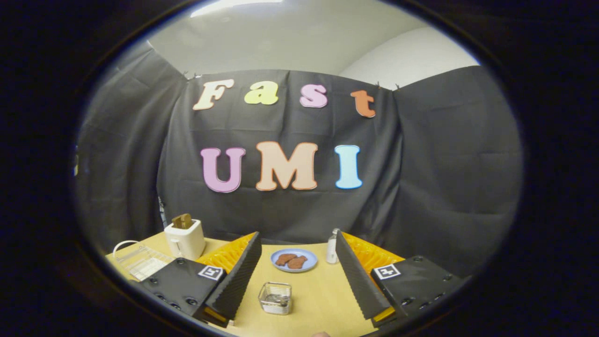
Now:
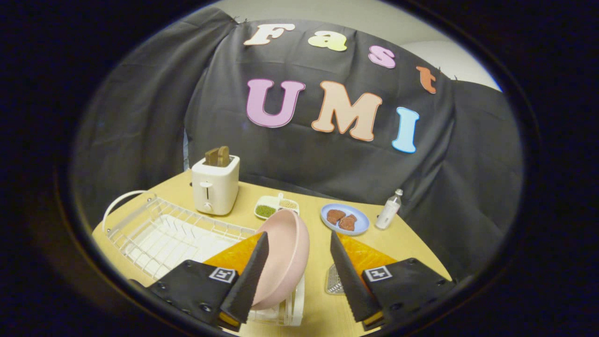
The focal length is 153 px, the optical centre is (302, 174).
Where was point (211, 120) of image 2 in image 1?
[178, 187]
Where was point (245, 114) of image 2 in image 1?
[203, 182]
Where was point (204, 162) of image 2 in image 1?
[172, 225]
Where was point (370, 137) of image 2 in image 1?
[313, 185]
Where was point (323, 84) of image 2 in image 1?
[258, 146]
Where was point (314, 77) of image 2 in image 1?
[252, 140]
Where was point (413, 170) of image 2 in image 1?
[365, 201]
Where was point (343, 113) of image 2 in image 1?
[281, 169]
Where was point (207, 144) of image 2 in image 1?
[177, 209]
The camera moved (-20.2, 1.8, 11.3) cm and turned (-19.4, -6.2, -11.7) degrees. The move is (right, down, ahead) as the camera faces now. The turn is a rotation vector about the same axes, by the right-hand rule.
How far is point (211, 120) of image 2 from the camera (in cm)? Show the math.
Same point in image 1: (178, 187)
Lens distortion: too large to triangulate
Depth ≈ 73.5 cm
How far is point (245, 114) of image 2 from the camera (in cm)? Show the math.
Same point in image 1: (203, 182)
Lens distortion: too large to triangulate
Depth ≈ 73.5 cm
